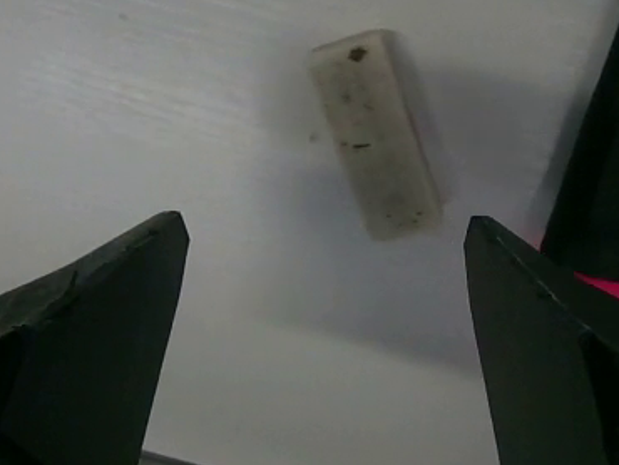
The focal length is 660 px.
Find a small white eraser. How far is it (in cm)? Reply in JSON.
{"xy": [353, 71], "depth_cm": 16.0}
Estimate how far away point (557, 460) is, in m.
0.081
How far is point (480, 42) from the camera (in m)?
0.164
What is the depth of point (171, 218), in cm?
14.2
